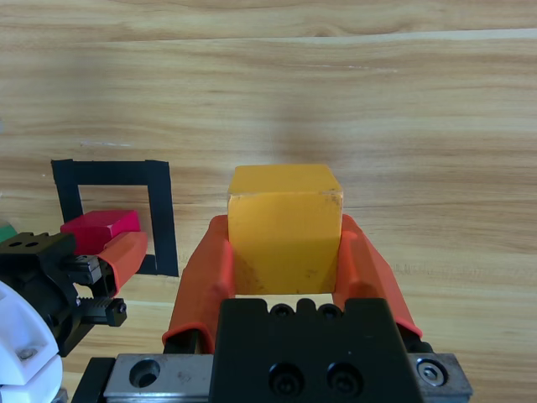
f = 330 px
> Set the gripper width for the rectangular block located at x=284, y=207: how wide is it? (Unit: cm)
4.1
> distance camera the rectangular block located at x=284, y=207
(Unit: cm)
11.7
